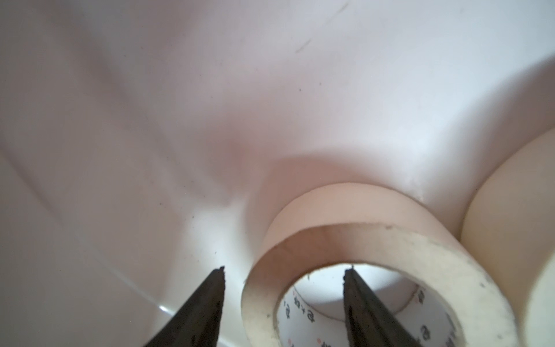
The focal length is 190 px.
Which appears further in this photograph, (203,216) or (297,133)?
(203,216)

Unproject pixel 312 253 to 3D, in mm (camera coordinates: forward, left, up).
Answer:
(76, -13, -31)

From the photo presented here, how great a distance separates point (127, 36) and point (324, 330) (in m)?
0.199

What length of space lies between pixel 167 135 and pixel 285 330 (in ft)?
0.408

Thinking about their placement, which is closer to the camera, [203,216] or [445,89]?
[445,89]

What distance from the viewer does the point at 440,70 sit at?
8.0 cm

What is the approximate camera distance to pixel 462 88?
0.262 feet

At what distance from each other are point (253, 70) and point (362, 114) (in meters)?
0.056

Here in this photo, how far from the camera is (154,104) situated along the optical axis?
0.372 ft

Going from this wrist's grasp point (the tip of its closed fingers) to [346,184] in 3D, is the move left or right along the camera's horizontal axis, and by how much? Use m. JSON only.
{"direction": "right", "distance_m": 0.035}

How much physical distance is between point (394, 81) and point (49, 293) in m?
0.160

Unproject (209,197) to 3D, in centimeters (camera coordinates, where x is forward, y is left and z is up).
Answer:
(12.5, 4.6, -1.7)

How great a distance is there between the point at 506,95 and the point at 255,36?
0.107 m

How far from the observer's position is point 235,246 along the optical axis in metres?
0.132

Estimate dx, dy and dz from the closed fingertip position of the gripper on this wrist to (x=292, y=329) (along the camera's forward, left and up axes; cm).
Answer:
(1.7, -0.7, -3.7)

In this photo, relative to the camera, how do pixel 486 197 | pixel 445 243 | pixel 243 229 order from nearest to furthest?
pixel 445 243 < pixel 486 197 < pixel 243 229

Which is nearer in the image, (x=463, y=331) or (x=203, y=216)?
(x=463, y=331)

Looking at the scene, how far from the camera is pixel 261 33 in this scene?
0.090 m

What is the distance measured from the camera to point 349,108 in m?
0.092

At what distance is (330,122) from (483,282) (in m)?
0.080

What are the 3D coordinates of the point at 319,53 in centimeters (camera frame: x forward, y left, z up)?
(8.7, -1.8, 4.8)

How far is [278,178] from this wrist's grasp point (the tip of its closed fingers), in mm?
48

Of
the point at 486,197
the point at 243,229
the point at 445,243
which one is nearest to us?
the point at 445,243

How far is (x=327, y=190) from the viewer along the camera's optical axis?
10.1 cm

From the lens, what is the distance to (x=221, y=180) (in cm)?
12.0

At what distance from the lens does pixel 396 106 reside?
8.7 cm

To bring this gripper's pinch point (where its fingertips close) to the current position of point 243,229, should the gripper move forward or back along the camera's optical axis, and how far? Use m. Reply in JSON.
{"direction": "forward", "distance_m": 0.031}
